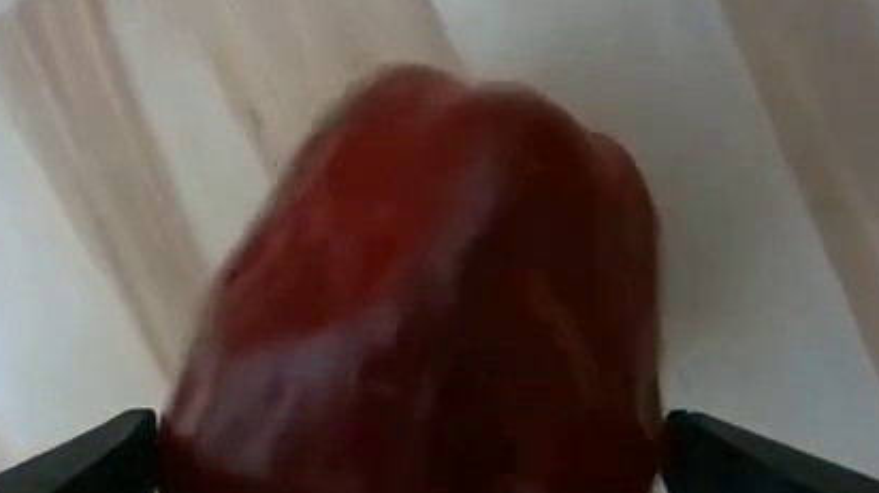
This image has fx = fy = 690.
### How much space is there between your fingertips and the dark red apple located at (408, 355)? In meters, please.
~0.03 m.

